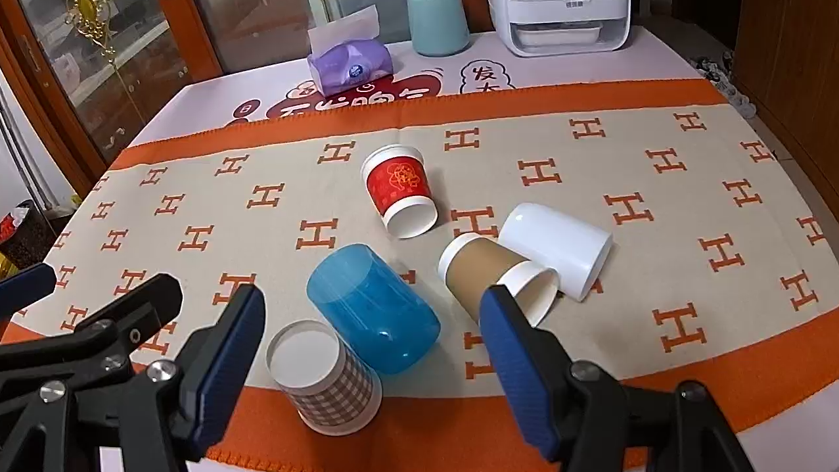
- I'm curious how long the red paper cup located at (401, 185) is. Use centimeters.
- ~9.7 centimetres
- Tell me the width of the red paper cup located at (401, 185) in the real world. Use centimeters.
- ~5.8 centimetres
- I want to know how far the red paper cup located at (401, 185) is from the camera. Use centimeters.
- ~38.9 centimetres
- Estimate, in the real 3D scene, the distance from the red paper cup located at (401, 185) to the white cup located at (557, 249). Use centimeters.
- ~16.0 centimetres
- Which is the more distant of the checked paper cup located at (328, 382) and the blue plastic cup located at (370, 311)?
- the blue plastic cup
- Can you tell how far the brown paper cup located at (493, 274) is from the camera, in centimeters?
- ~28.4 centimetres
